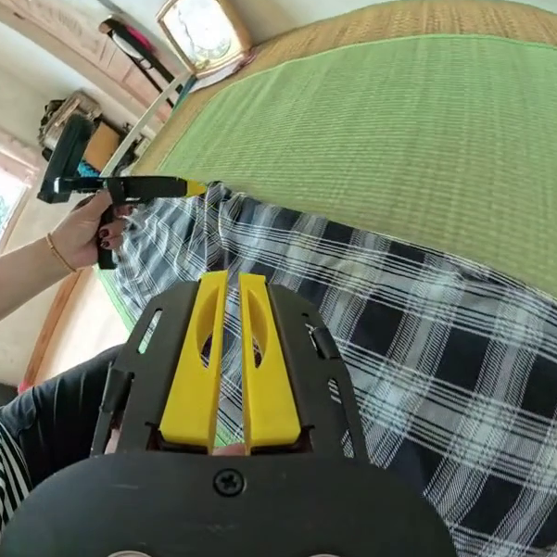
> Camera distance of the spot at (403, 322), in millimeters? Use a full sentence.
The distance between the lens and the spot at (403, 322) is 196 millimeters.
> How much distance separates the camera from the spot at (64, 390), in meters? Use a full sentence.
Looking through the camera, the spot at (64, 390) is about 0.312 meters away.
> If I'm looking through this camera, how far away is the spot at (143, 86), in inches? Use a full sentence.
From where the picture was taken, the spot at (143, 86) is about 50.8 inches away.
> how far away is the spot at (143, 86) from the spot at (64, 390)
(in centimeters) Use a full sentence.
Going straight from the spot at (64, 390) to the spot at (143, 86) covers 183.1 centimeters.
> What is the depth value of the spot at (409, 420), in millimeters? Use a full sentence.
The range from the camera to the spot at (409, 420) is 164 millimeters.
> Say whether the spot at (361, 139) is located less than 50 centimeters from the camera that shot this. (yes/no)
Yes.
